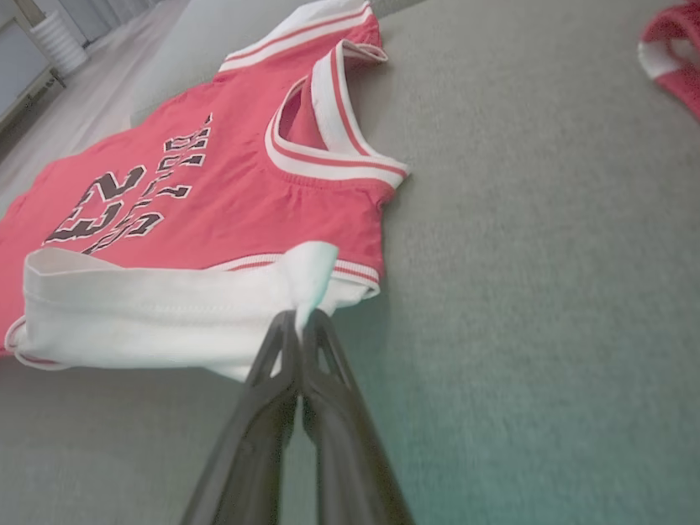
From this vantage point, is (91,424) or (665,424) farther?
(91,424)

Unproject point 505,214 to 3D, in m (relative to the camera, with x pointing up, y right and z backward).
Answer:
(0.020, 0.065, -0.186)

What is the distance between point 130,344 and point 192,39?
681mm

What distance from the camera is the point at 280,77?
1.088ft

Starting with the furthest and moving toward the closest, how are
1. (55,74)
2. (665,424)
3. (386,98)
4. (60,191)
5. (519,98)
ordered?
(55,74)
(60,191)
(386,98)
(519,98)
(665,424)

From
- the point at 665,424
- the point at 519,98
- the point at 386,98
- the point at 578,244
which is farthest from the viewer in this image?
the point at 386,98

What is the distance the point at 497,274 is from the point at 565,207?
4.0cm

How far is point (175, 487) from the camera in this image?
16.5 centimetres

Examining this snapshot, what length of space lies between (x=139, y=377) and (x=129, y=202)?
0.147 m

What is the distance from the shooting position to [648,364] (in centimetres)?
13.9

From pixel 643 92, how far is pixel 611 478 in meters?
0.168

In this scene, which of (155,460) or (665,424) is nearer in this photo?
(665,424)

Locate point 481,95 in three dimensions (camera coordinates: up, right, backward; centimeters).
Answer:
(9.0, 7.0, -24.1)

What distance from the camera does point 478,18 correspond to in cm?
30.3

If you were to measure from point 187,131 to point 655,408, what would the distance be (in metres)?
0.338

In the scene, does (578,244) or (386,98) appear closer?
(578,244)

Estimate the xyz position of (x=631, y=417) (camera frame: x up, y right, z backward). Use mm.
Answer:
(-48, 86, -133)

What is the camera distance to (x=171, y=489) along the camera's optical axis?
0.541 ft

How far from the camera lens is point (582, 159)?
7.53 inches

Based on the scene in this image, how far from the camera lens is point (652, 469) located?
0.408ft

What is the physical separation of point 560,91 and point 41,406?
1.080 ft

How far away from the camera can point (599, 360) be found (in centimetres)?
14.4

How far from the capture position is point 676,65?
197 mm
